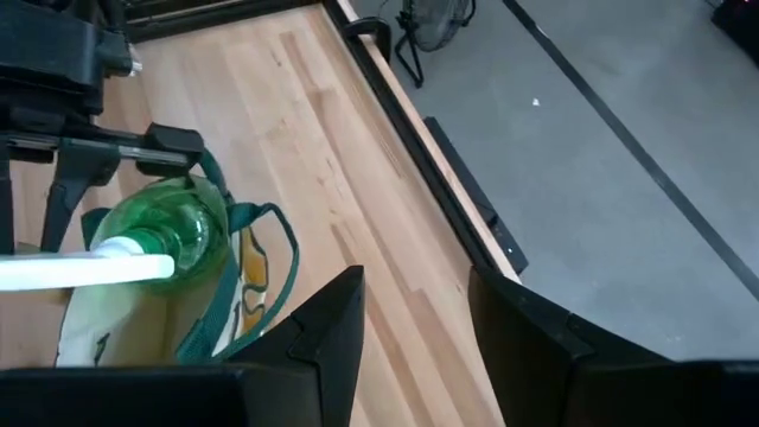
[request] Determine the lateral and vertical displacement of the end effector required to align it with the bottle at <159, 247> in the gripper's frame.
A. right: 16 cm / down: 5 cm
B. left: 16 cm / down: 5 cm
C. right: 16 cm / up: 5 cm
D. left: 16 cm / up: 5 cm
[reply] B
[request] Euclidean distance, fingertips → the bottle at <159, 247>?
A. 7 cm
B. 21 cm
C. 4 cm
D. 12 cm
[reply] B
